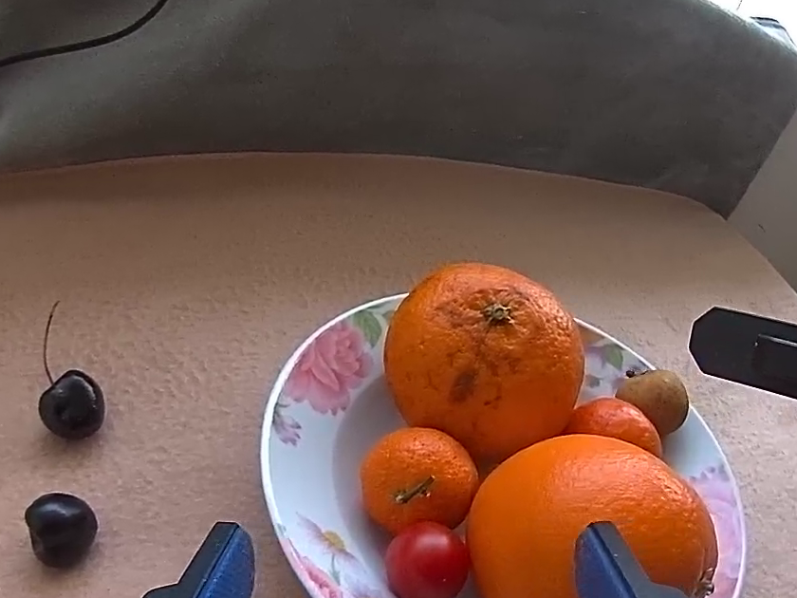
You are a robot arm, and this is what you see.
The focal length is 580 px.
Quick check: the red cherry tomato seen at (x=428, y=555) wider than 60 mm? nope
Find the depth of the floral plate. about 205 mm
